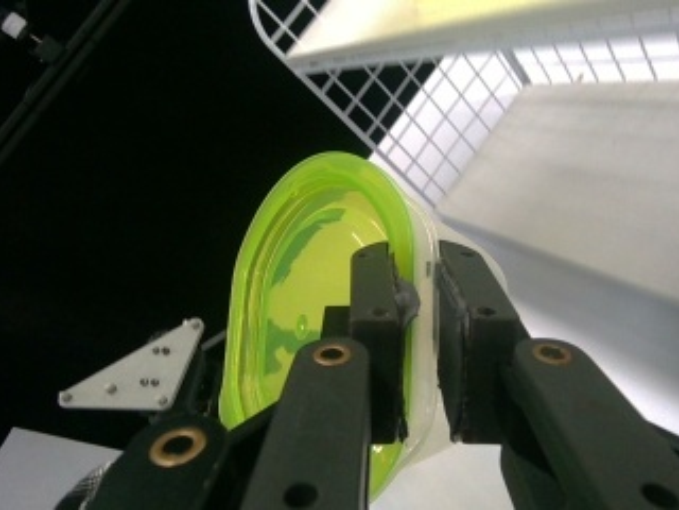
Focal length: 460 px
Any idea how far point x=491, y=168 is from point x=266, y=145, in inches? 35.1
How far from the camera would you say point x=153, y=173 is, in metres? 1.130
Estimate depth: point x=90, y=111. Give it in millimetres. 1039
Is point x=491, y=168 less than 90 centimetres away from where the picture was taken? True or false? true
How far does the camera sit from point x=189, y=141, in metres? 1.133
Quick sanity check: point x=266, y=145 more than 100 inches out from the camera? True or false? false
